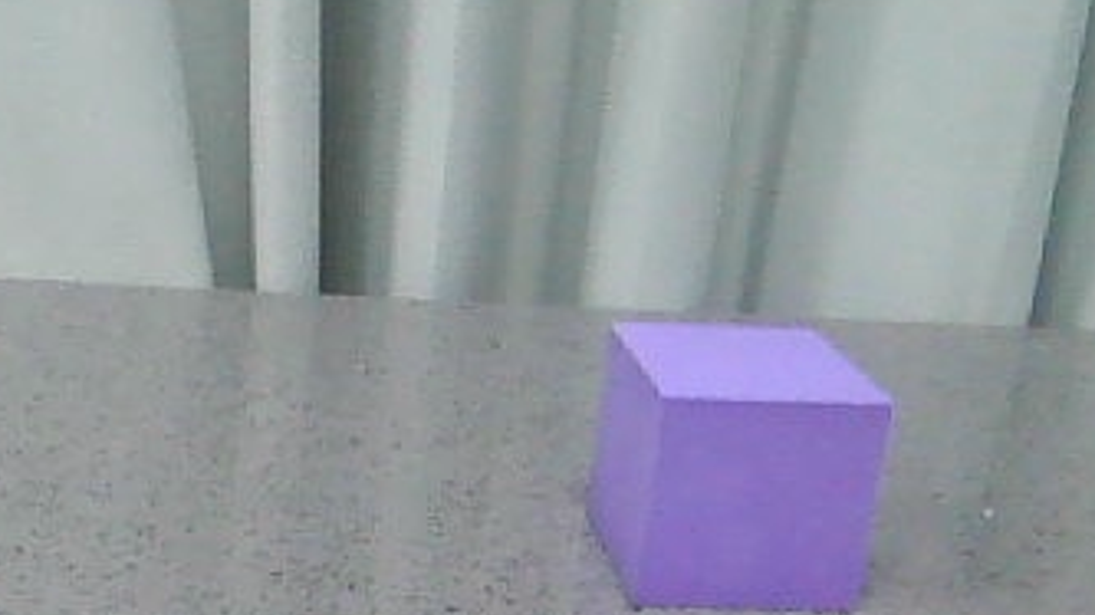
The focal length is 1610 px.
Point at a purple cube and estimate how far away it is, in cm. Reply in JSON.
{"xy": [744, 432], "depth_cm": 41.3}
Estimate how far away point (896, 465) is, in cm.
53.8
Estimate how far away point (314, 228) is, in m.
0.677
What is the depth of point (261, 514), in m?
0.469
